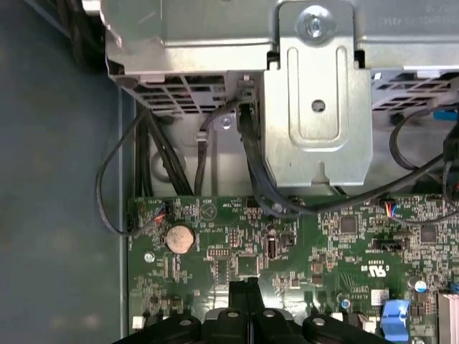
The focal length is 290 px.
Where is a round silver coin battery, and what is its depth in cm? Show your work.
Position in the image: (180, 238)
Edge pixels: (169, 229), (189, 249)
Size in pixels = sqrt((189 - 169)**2 + (249 - 229)**2) = 28 px
Physical size ~ 2.0 cm
Distance from the camera = focal length * physical size / size in pixels = 290 * 2.0 / 28 = 20.7 cm
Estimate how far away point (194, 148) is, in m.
0.228
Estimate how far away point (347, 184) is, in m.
0.127
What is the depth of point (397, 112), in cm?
21.5
